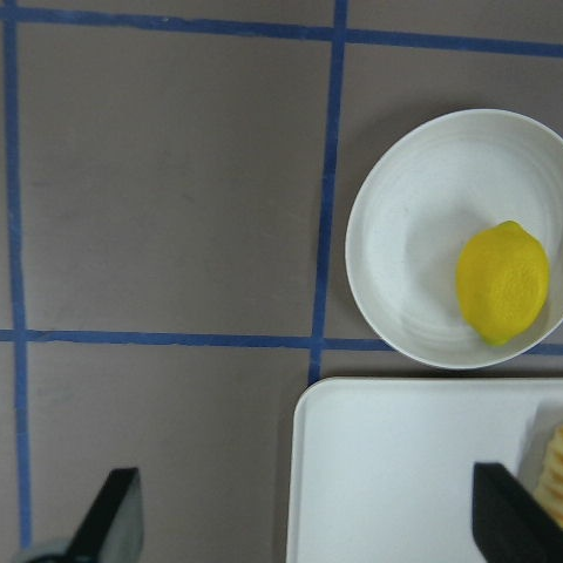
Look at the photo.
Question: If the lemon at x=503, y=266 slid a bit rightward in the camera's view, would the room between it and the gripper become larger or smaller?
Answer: larger

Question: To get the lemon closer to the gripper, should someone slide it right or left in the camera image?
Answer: left

